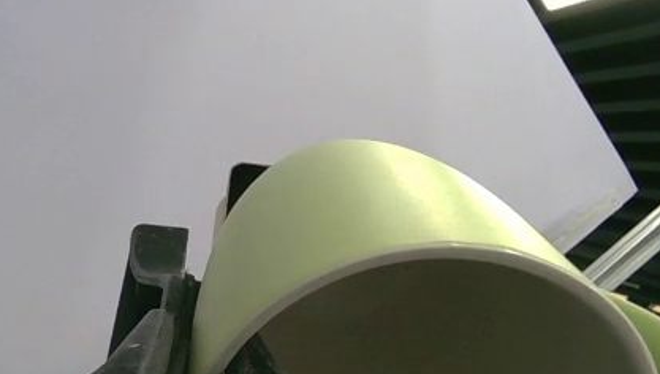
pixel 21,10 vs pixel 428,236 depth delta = 59.7 cm
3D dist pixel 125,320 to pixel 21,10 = 57.4 cm
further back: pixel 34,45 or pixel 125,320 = Pixel 34,45
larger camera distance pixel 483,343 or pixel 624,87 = Pixel 624,87
